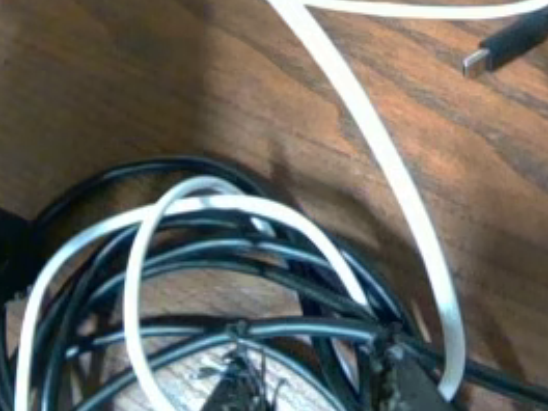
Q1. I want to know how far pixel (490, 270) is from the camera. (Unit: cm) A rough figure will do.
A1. 17

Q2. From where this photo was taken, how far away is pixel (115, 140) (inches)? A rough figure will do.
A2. 8

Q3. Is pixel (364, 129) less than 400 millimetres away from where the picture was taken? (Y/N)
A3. Y

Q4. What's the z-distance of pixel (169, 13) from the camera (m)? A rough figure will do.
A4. 0.21

